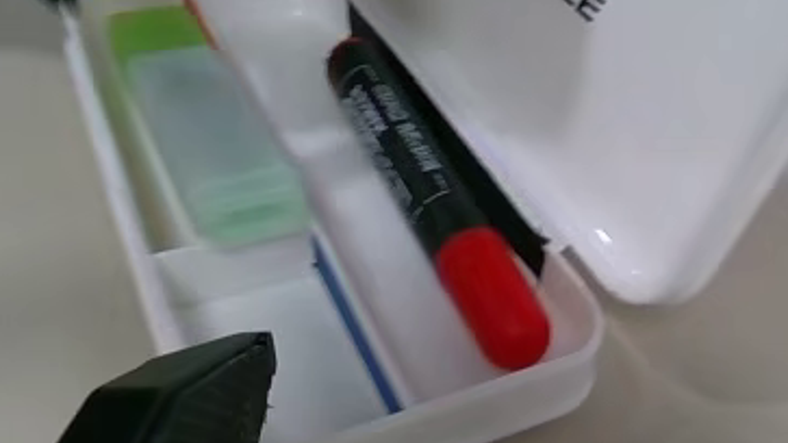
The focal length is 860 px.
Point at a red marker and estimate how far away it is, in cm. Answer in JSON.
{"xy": [483, 281], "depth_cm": 18.5}
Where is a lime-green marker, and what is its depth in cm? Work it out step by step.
Location: (233, 174)
Opposite edges: (157, 150), (250, 104)
Apparent size = √((250 - 157)² + (150 - 104)²) = 104 px
Real size ≈ 2.6 cm
Depth = focal length · real size / apparent size = 860 · 2.6 / 104 = 21.5 cm
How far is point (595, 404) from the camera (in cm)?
18.5
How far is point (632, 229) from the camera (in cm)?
18.6
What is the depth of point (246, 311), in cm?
19.5
